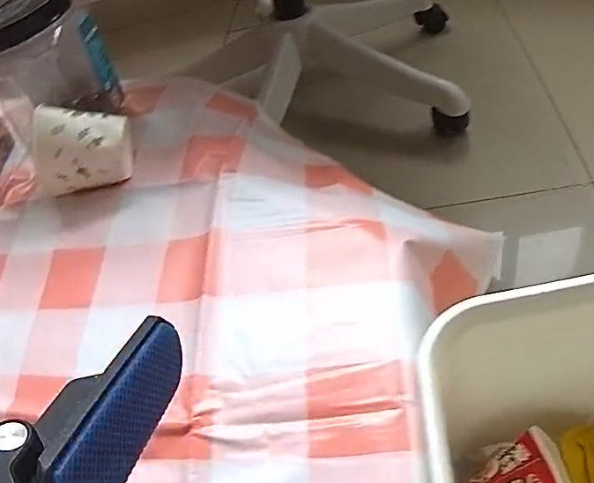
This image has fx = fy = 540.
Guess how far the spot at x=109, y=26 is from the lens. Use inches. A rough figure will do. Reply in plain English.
Depth: 51 in.
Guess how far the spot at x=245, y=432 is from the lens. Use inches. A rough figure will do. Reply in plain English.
Depth: 12 in.
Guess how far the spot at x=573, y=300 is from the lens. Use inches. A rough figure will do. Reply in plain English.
Depth: 12 in.
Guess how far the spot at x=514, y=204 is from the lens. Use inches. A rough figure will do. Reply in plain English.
Depth: 27 in.
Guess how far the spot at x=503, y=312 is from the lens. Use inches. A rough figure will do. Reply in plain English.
Depth: 12 in.
